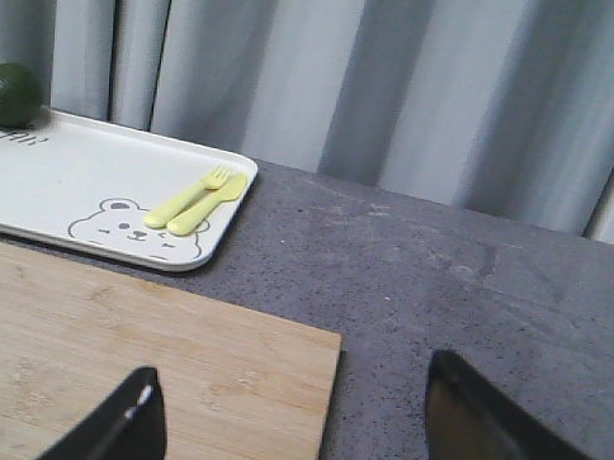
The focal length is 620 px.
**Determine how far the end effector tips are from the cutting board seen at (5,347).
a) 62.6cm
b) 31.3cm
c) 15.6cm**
b

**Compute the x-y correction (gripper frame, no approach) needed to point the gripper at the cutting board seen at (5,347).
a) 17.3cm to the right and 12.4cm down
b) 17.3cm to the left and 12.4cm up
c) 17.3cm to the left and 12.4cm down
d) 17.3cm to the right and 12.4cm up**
c

